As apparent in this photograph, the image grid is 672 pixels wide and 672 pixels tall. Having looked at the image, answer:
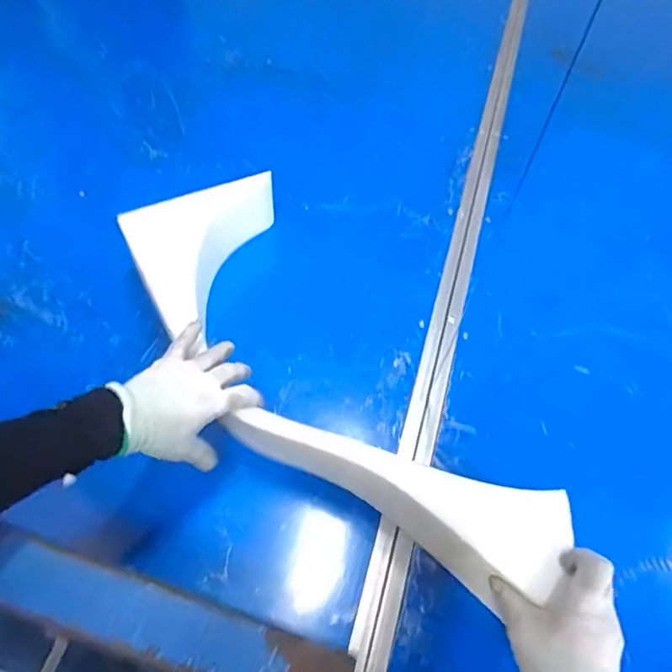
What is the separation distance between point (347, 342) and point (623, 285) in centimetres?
46.9

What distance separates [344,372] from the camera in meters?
0.72

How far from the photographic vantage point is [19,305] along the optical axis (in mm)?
746

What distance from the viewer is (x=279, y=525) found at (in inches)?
23.03

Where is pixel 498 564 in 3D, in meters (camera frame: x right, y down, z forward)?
(0.150, 0.212, 0.481)

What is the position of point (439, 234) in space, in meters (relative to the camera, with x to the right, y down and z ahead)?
(0.177, -0.174, 0.889)

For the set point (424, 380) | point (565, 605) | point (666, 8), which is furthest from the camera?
point (666, 8)

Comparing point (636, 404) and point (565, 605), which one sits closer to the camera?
point (565, 605)

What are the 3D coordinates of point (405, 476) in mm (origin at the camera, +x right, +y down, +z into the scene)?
(72, 146, 541)

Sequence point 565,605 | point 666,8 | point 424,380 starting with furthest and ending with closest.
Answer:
point 666,8 > point 424,380 > point 565,605

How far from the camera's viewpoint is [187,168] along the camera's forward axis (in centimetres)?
94.2

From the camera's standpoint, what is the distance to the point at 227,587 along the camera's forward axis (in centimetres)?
54.7

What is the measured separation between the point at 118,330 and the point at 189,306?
0.516ft

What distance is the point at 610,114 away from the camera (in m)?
1.21

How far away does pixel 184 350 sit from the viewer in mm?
558

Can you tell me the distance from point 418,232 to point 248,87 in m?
0.58

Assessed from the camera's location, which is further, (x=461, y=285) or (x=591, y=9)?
(x=591, y=9)

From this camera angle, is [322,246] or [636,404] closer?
[636,404]

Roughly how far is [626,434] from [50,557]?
674 mm

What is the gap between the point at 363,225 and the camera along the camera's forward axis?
90.4 cm

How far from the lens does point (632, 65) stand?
139.1 centimetres

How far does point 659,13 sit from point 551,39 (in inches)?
16.46

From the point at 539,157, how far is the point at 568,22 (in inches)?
27.25
